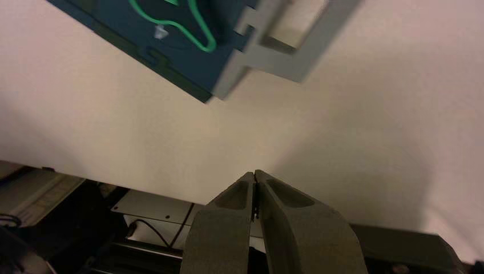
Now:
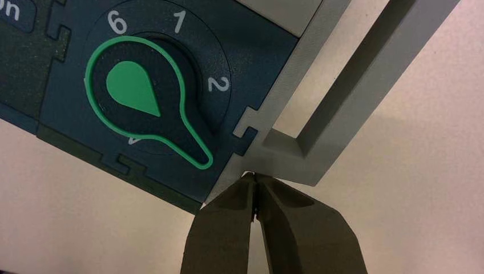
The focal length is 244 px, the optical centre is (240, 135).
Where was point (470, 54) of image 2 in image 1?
out of view
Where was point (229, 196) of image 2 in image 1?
on the gripper
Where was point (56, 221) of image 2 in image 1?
[145, 138]
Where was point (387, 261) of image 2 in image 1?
[472, 148]
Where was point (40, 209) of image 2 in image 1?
[132, 129]
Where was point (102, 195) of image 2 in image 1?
[175, 109]
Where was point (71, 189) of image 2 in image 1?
[151, 107]
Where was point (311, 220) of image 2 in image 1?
on the gripper
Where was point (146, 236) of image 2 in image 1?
[216, 144]
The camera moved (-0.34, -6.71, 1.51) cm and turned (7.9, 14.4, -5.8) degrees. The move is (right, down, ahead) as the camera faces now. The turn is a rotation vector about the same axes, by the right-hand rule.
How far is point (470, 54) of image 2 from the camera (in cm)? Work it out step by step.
Same point in image 1: out of view, so can't triangulate
Depth ≈ 17.6 cm
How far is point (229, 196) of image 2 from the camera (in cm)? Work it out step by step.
Same point in image 1: it moves with the camera, so can't triangulate
Depth ≈ 9.9 cm
